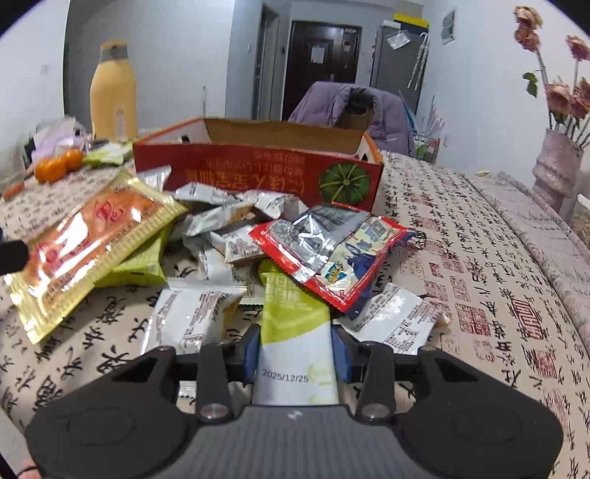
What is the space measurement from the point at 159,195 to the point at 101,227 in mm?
63

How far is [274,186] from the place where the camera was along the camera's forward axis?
0.319 meters

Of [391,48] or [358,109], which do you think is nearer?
[358,109]

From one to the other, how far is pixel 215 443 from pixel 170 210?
0.213 meters

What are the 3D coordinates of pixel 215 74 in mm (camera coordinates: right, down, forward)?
(-834, -1971, 2231)

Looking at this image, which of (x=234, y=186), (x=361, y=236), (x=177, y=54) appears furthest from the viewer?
(x=177, y=54)

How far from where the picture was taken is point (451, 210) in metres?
0.392

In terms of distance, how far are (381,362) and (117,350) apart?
0.532 ft

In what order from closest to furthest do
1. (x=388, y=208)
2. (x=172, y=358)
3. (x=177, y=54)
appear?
(x=172, y=358) < (x=388, y=208) < (x=177, y=54)

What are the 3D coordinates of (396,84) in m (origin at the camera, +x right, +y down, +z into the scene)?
(1.091, -1.980, 2.360)

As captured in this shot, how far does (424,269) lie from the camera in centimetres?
25.5

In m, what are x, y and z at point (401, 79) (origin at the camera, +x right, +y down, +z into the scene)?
(1.139, -2.033, 2.304)

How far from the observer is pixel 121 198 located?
204 millimetres

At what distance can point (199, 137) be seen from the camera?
0.462m

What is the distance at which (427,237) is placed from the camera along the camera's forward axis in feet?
1.015

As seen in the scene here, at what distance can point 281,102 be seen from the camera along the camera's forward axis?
4222mm

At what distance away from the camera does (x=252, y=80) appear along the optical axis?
289.6cm

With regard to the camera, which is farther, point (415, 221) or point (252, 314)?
point (415, 221)

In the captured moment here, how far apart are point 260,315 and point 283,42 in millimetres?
4851

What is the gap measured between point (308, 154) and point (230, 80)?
2.849 metres

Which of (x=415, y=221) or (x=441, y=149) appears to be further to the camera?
(x=441, y=149)

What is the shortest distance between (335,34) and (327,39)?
0.169m

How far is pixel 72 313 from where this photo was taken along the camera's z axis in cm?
16.2
